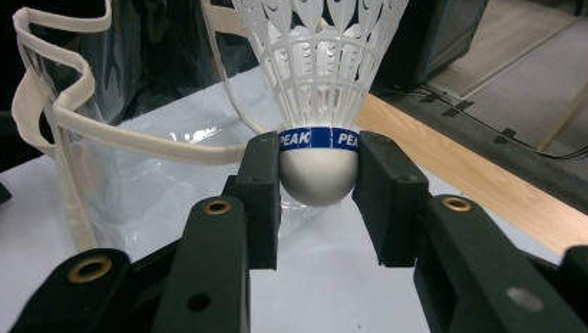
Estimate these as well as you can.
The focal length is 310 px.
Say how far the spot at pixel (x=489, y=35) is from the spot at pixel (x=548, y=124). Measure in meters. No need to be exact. 1.01
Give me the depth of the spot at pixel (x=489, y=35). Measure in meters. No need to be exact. 2.25
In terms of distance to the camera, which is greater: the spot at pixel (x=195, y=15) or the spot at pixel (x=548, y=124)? spot at pixel (x=548, y=124)
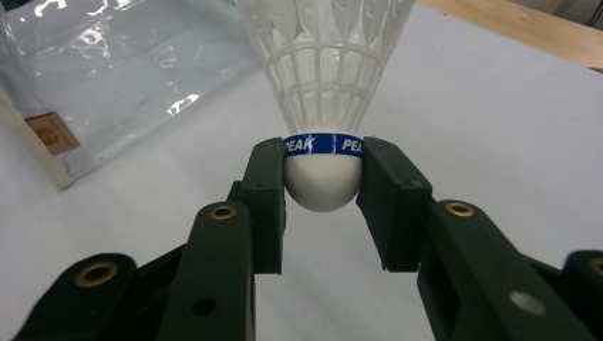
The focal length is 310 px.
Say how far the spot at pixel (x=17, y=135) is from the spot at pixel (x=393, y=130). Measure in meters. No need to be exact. 0.25
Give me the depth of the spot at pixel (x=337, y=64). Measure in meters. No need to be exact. 0.10
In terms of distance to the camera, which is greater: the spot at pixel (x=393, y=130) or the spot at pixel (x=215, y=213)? spot at pixel (x=393, y=130)
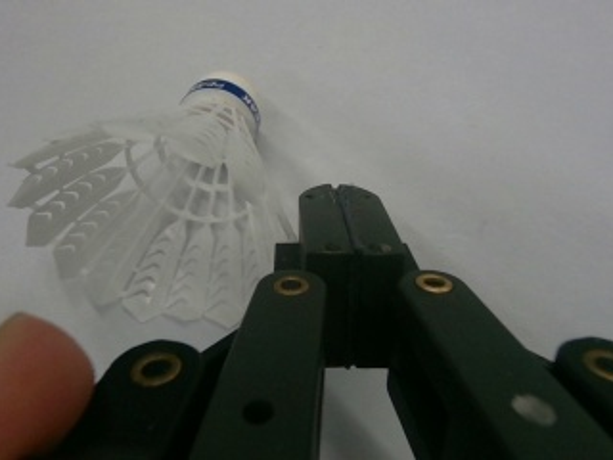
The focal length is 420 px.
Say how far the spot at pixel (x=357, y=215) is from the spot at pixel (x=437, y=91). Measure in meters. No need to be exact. 0.09
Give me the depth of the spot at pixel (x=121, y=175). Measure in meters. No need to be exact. 0.13
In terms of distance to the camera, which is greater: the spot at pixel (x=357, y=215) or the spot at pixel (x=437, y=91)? spot at pixel (x=437, y=91)
